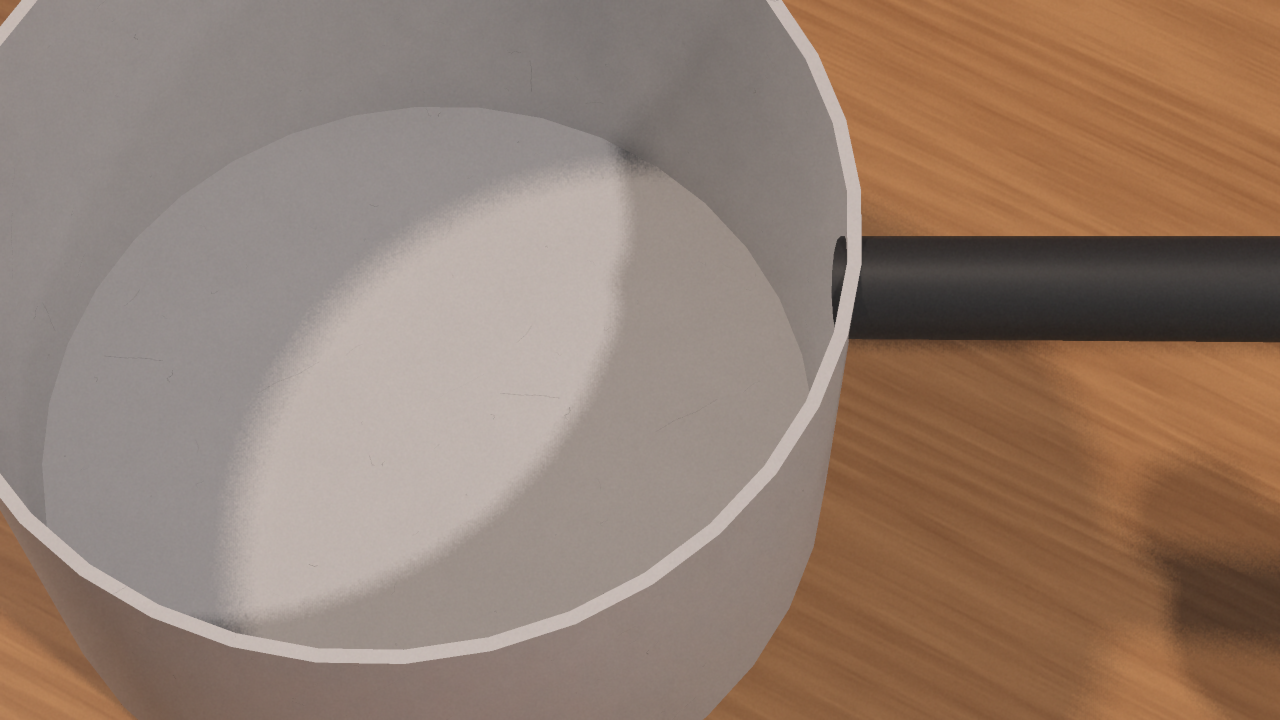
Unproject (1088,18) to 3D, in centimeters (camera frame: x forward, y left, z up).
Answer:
(81.3, -11.7, 8.9)

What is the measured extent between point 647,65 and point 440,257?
7.4cm

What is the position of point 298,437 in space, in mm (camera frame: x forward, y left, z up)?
(759, 83, -19)

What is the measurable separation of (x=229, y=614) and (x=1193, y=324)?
9.56 inches

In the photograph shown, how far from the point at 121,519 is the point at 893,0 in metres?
0.242

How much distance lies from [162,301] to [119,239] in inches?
0.74

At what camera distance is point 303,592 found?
74.1 centimetres

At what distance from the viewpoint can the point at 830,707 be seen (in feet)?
2.398

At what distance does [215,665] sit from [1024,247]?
0.615 ft

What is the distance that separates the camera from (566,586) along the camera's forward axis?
74.1 cm

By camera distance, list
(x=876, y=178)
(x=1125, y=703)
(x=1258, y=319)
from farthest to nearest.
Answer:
1. (x=876, y=178)
2. (x=1125, y=703)
3. (x=1258, y=319)

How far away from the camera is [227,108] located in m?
0.773

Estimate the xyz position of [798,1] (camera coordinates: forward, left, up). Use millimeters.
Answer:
(817, -42, 94)

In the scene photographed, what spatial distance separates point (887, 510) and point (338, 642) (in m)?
0.136

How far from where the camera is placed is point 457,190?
0.789 metres

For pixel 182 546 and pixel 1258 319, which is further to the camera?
pixel 182 546

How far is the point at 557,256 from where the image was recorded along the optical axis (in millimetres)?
780

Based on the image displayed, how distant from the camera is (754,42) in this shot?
27.57 inches

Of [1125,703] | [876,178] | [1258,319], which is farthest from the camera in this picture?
[876,178]

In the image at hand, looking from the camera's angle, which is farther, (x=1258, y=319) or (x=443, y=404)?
(x=443, y=404)

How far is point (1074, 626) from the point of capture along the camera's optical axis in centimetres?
73.9

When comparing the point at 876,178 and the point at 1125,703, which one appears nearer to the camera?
the point at 1125,703

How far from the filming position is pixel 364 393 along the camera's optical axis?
2.507 ft
